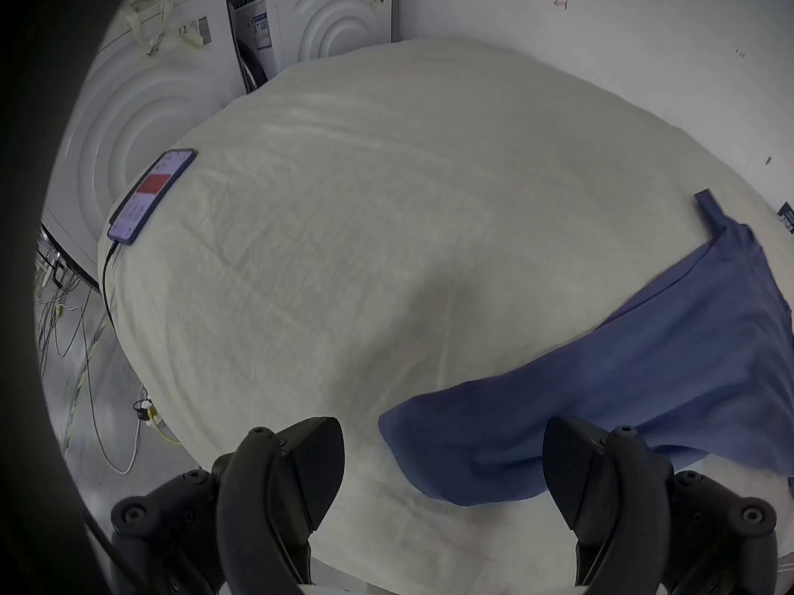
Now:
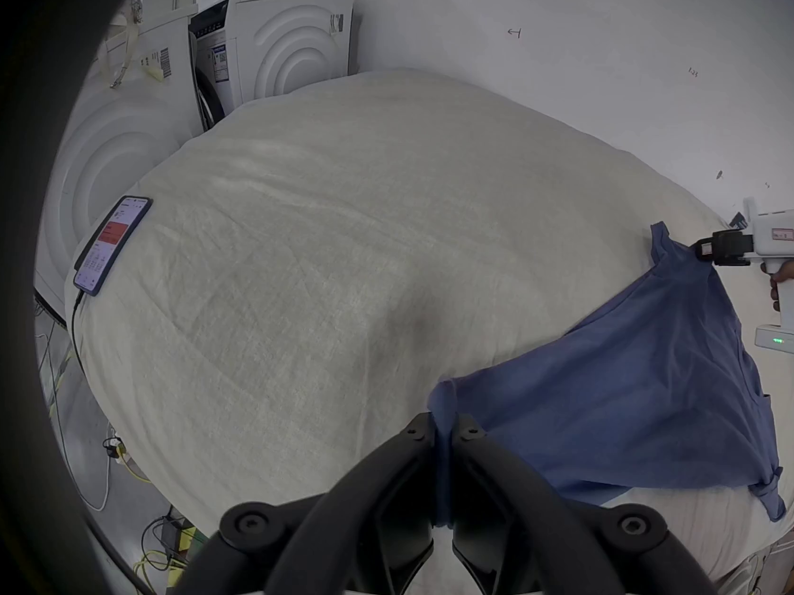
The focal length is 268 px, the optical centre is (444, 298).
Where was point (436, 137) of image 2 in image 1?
[497, 93]
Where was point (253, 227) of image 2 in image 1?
[314, 164]
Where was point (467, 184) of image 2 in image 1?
[535, 135]
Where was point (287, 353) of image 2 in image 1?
[355, 282]
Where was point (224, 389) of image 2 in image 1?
[274, 323]
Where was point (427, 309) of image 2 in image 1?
[511, 243]
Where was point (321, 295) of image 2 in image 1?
[394, 224]
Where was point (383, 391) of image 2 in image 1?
[468, 326]
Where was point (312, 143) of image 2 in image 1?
[369, 94]
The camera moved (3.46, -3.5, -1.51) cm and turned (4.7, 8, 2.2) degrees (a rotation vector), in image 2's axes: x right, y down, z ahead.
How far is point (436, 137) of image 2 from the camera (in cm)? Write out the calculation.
In image 1: (497, 93)
Lens distortion: too large to triangulate
Depth by eye ≈ 39.4 cm
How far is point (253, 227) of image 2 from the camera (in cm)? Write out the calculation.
In image 1: (314, 164)
Lens distortion: too large to triangulate
Depth by eye ≈ 22.8 cm
